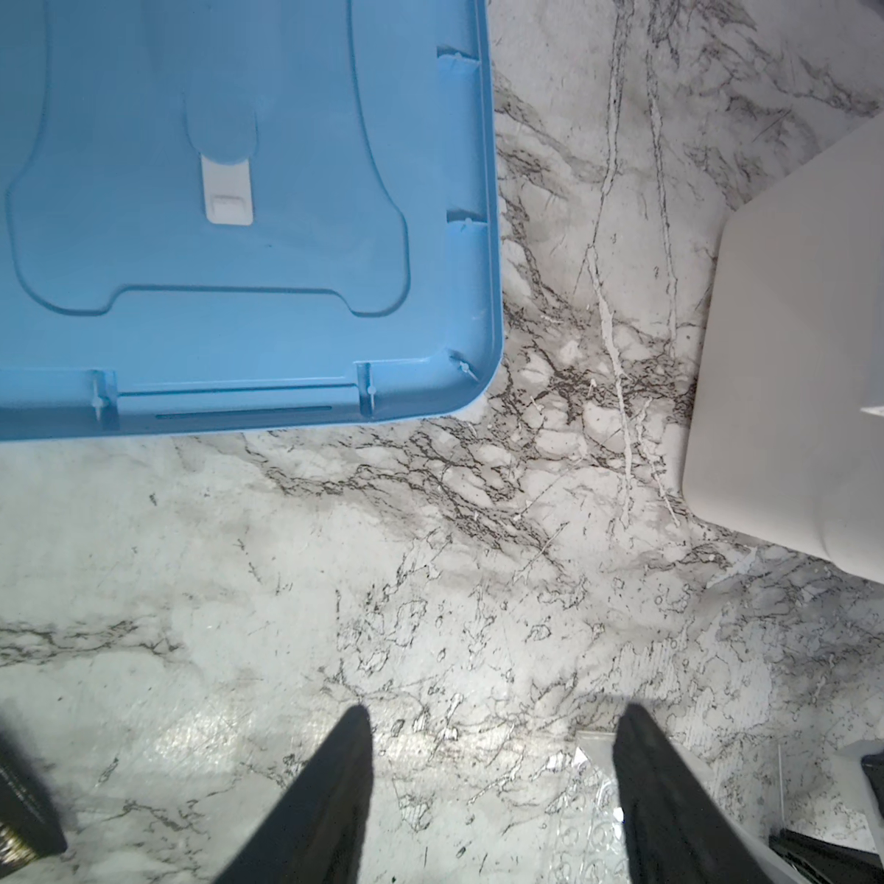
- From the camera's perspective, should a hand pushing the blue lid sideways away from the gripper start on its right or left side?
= right
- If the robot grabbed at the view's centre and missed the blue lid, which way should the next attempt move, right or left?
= left
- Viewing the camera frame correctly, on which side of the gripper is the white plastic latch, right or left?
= left
